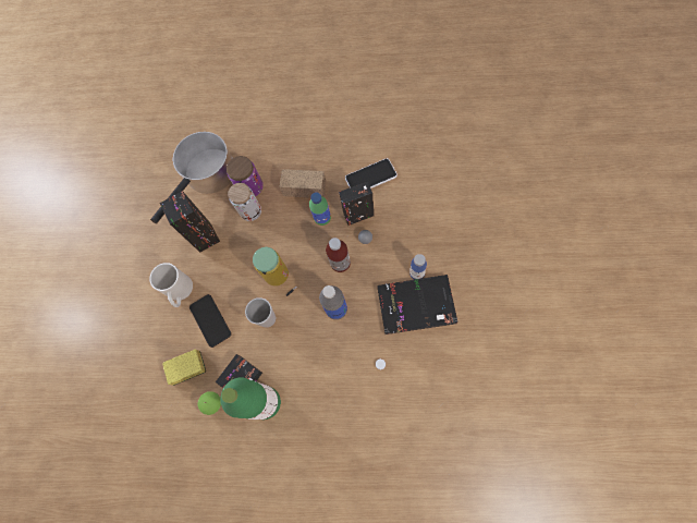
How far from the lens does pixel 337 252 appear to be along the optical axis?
1.275 m

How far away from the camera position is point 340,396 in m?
1.282

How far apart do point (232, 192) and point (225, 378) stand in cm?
52.1

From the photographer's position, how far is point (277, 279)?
1345mm

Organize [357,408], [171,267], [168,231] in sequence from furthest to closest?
[168,231] → [171,267] → [357,408]

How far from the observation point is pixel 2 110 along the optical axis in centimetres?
170.1

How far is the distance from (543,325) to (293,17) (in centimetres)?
136.2

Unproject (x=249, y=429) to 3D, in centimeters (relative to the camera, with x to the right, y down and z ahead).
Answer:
(-26.3, 45.0, 127.2)

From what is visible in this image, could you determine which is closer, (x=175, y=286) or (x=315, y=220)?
(x=175, y=286)

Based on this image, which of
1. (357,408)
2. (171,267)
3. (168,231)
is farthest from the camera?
(168,231)

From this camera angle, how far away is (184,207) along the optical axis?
1.266 metres

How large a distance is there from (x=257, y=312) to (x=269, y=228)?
10.71 inches

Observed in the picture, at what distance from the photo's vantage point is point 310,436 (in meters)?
1.254

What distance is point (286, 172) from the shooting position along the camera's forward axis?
4.759 ft

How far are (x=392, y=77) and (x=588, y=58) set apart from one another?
648 millimetres

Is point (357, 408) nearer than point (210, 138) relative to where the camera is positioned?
Yes

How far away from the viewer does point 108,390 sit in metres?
1.337

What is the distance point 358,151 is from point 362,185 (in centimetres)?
25.6

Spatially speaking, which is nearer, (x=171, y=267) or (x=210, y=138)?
(x=171, y=267)

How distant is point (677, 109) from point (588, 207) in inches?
18.00

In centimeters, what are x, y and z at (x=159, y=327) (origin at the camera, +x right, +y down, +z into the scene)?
(-55.0, 19.2, 138.7)

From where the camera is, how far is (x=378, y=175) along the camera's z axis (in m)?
1.483

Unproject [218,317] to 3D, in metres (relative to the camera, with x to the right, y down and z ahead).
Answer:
(-0.376, 0.162, 1.373)
